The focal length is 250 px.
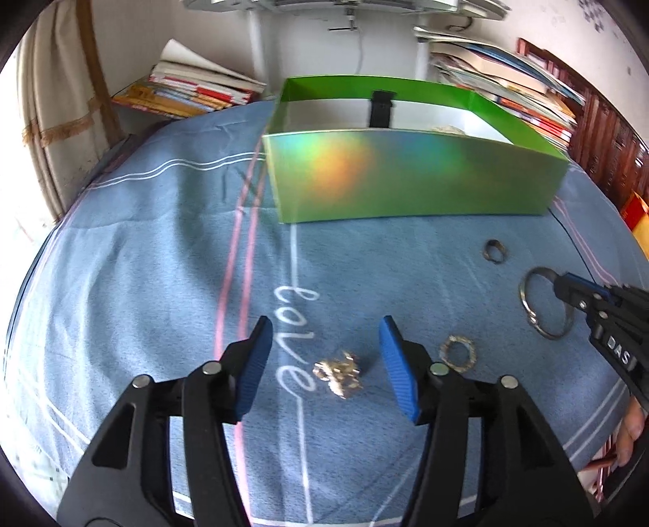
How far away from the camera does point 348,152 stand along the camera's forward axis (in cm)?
14.2

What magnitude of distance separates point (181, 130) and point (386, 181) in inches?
15.52

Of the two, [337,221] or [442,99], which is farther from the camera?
[442,99]

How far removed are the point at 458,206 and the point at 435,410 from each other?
17.0 centimetres

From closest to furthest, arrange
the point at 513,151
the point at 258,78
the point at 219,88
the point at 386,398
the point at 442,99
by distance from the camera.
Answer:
1. the point at 386,398
2. the point at 513,151
3. the point at 442,99
4. the point at 219,88
5. the point at 258,78

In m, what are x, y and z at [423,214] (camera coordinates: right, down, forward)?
(0.080, -0.034, 0.187)

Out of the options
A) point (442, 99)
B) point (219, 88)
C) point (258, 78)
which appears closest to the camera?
point (442, 99)

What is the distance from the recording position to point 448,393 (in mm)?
61

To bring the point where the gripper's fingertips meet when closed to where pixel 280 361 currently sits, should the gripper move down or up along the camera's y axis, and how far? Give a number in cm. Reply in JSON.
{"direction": "down", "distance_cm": 2.1}

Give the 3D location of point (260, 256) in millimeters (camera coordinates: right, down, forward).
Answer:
(-44, 0, 170)

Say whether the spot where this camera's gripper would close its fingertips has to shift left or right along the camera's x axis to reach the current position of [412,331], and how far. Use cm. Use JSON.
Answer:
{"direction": "right", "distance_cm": 5.1}

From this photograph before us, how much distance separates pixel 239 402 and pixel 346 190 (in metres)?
0.14

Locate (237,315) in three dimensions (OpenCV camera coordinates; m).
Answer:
(-0.052, 0.035, 0.141)

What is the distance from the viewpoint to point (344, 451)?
0.304 feet

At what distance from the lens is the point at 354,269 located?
6.35 inches

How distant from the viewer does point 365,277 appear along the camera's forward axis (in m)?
0.16

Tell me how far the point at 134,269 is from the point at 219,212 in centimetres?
9.2

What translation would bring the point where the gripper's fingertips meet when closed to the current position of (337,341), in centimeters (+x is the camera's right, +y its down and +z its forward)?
(0.8, 1.1, 0.1)

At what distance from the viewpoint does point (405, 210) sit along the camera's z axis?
7.20 inches

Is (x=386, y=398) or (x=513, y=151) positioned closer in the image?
(x=386, y=398)

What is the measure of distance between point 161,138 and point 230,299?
400 millimetres

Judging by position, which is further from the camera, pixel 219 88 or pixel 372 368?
pixel 219 88

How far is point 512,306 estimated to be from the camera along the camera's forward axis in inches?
5.34

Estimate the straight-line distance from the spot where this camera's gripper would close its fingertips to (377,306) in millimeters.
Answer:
35

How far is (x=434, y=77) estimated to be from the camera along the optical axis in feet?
1.39

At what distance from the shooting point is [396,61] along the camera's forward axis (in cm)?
44.2

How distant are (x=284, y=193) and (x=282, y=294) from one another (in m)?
0.07
